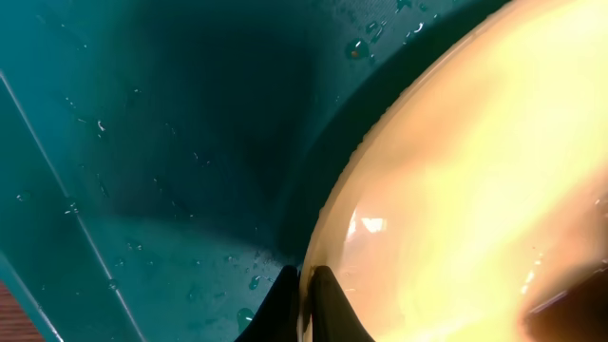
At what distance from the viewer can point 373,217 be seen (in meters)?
0.094

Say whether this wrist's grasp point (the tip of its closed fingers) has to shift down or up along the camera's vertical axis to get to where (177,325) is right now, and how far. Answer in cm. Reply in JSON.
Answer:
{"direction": "down", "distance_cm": 2.3}

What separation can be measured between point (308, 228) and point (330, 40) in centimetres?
5.6

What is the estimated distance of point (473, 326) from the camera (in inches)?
4.58

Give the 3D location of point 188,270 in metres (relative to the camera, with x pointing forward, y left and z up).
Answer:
(0.103, 0.039, -0.033)

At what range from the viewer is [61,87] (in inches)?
3.12

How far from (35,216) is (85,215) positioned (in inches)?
0.45

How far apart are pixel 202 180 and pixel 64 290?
0.056m

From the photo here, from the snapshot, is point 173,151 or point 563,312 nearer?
point 173,151

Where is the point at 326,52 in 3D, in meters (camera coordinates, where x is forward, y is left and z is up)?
(0.078, -0.005, 0.030)

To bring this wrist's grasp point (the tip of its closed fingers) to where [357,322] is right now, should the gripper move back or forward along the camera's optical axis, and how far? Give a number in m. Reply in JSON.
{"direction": "back", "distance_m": 0.033}

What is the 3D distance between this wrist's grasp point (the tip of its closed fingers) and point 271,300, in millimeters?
26

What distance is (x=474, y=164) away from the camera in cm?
9.1

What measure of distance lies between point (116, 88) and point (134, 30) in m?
0.016

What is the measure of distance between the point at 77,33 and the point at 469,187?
4.50 inches

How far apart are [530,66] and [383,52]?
0.131 ft

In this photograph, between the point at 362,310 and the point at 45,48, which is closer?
the point at 45,48

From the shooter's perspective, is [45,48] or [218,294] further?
[218,294]

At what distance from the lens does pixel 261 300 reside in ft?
0.360

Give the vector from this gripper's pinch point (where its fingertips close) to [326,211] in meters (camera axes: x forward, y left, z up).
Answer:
(-0.001, -0.007, 0.022)

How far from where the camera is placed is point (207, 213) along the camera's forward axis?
0.313ft

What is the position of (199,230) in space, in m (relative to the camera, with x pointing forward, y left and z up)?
(0.097, 0.034, -0.018)

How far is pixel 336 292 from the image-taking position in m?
0.075

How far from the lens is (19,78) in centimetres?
7.8

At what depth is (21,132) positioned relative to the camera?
8.2cm
